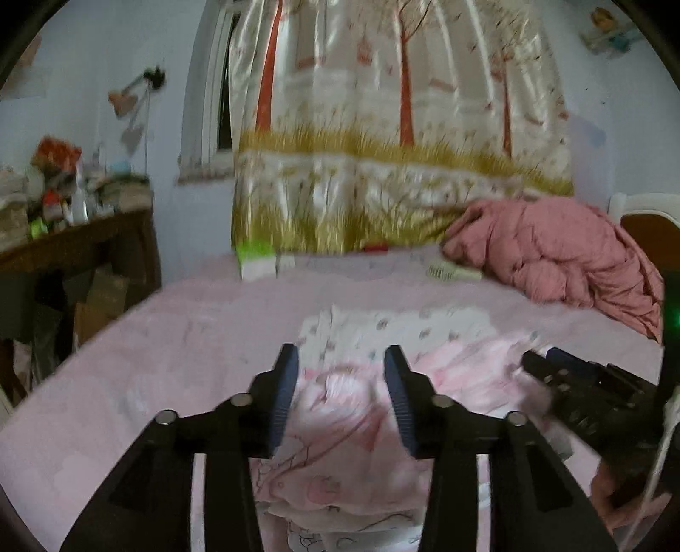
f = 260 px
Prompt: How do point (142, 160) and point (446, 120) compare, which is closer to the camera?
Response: point (446, 120)

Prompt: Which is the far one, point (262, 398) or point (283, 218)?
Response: point (283, 218)

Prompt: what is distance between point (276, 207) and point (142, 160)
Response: ~79.0 centimetres

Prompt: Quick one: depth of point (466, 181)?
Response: ~80.0 centimetres

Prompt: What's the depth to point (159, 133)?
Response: ~81.6 centimetres

